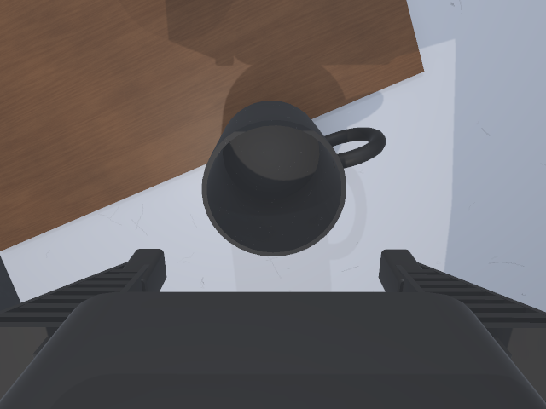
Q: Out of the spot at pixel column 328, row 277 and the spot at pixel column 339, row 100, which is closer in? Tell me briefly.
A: The spot at pixel column 339, row 100.
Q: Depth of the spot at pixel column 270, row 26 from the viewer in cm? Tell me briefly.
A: I'd say 27.7 centimeters.
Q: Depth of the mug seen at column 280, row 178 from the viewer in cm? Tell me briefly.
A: Estimated at 31.7 centimeters.
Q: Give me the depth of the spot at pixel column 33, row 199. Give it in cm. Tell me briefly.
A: The spot at pixel column 33, row 199 sits about 32.3 centimeters away.
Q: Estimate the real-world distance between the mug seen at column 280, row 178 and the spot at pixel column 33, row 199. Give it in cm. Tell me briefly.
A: 21.4 centimeters or so.
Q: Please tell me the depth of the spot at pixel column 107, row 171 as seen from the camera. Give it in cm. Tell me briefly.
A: Approximately 31.5 centimeters.
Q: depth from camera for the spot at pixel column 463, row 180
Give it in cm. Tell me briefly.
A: Roughly 32.9 centimeters from the viewpoint.
